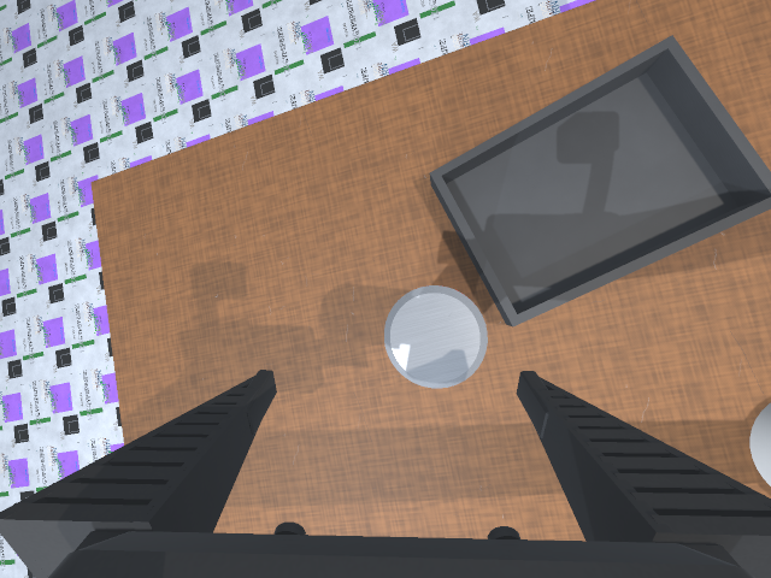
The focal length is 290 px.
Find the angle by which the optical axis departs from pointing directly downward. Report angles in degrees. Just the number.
11
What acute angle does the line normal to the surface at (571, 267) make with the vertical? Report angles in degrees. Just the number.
0
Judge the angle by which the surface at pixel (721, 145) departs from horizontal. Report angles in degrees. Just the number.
90
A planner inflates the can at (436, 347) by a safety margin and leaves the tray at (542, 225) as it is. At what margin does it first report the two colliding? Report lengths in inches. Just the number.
1.1
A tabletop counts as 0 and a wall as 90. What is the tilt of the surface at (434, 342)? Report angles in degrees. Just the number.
0
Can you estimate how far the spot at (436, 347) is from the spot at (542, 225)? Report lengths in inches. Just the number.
7.2
